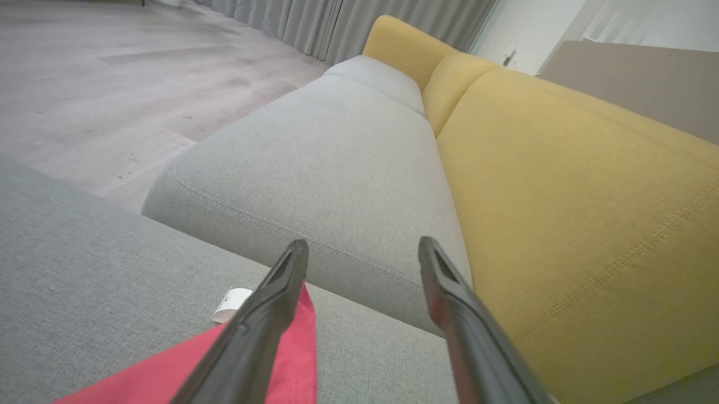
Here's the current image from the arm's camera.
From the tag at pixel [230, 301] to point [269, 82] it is 197.2 centimeters.
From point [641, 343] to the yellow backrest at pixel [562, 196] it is 22.7 centimeters.
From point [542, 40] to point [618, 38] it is 34.2 centimeters.
